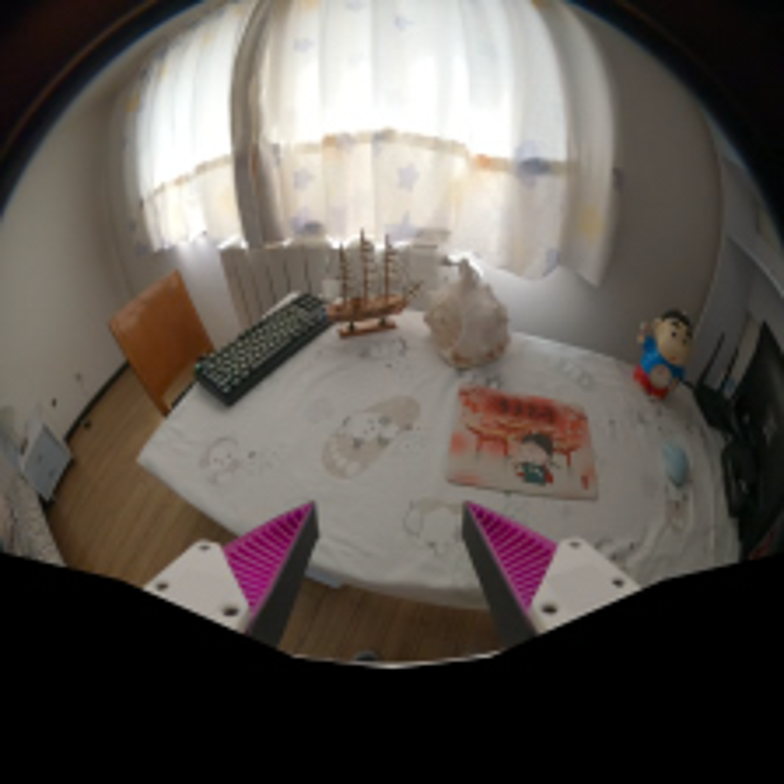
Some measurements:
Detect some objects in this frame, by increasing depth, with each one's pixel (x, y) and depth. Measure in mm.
1. cartoon boy figurine: [533, 449]; 460 mm
2. black computer keyboard: [236, 369]; 529 mm
3. white conch shell: [467, 323]; 557 mm
4. wooden model ship: [369, 306]; 623 mm
5. wooden chair: [162, 334]; 801 mm
6. white radiator: [257, 278]; 994 mm

